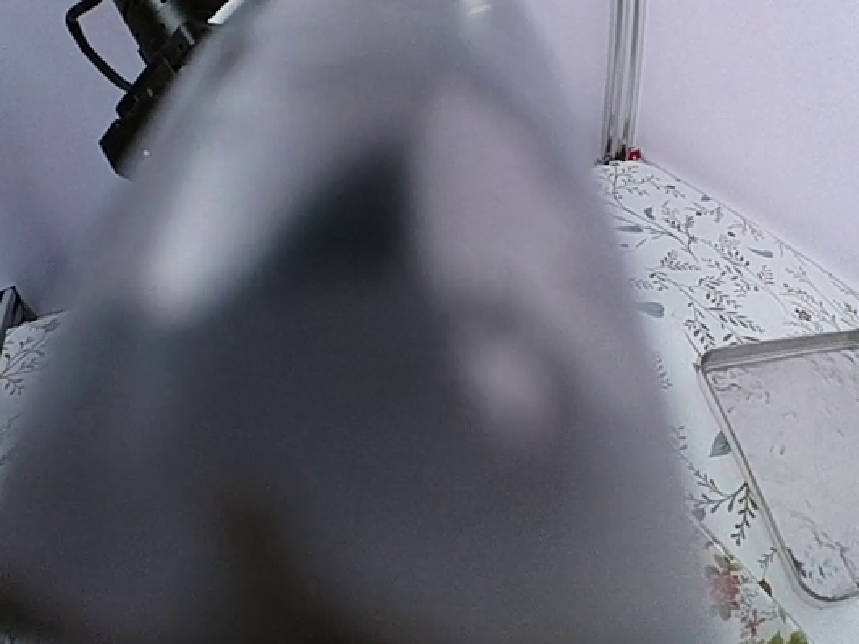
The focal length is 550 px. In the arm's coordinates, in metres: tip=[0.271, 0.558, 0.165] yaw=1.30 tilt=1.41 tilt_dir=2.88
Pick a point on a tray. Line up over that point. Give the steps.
Tray: pixel (801, 404)
Going straight down, the gripper lands: below the picture
Error right in the picture ≈ 0.266 m
Error up in the picture ≈ 0.139 m
Picture right, in the arm's axes = (cos(yaw), sin(yaw)) = (cos(1.30), sin(1.30)) = (0.267, 0.964)
Picture up, in the arm's axes = (-sin(yaw), cos(yaw)) = (-0.964, 0.267)
Move = error right · picture right + error up · picture up = 0.266 · (0.267, 0.964) + 0.139 · (-0.964, 0.267) = (-0.063, 0.294) m
Goal = tip + move = (0.271, 0.558) + (-0.063, 0.294) = (0.208, 0.852) m
Distance to move = √((-0.063)² + 0.294²) = 0.301 m
Lined up to begin with (within 0.02 m)? 0.301 ≥ 0.02, so no
